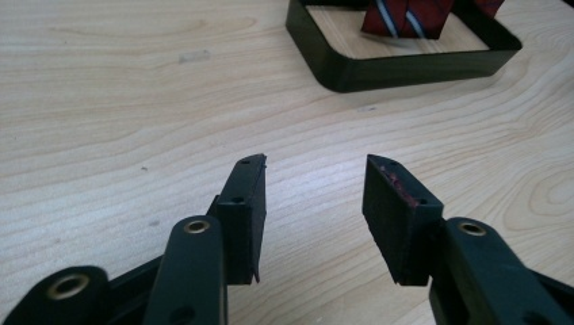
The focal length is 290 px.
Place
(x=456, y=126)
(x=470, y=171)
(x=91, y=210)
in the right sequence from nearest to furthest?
1. (x=91, y=210)
2. (x=470, y=171)
3. (x=456, y=126)

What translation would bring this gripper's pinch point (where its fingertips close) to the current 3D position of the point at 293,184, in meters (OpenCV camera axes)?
(-0.006, 0.005, 0.051)

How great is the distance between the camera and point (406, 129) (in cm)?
21.0

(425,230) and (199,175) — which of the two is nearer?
(425,230)

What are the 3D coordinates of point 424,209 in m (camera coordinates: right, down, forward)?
(0.033, 0.011, 0.071)

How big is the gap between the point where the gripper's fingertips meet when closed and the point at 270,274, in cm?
5.3

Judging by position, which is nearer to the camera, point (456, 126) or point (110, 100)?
point (110, 100)

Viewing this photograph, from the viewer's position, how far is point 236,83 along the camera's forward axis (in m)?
0.198

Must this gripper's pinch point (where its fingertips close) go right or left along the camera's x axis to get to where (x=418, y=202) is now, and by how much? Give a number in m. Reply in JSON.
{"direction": "right", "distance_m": 0.023}

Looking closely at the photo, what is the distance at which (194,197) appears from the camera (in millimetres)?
148

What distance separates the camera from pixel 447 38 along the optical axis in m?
0.279

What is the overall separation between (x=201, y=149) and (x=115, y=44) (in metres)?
0.101

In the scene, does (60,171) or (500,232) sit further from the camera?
(500,232)

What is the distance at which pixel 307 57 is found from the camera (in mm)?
221

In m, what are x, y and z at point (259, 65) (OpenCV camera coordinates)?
(-0.020, -0.070, 0.213)

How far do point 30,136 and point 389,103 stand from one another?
0.221 meters

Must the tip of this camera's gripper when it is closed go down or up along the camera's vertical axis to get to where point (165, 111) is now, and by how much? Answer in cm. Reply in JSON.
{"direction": "up", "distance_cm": 3.7}

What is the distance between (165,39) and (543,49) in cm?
40.3

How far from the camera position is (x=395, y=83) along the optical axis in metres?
0.228

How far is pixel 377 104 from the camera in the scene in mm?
217

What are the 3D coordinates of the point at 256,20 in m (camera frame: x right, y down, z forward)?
(-0.025, -0.117, 0.242)

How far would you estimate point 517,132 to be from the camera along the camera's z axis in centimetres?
23.7

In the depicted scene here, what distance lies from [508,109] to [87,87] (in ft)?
1.042

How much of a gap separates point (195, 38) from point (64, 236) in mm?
153

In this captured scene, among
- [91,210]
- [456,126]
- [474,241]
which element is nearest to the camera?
[474,241]

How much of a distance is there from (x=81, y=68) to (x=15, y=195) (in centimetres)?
8.5

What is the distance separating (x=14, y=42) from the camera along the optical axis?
0.175 m
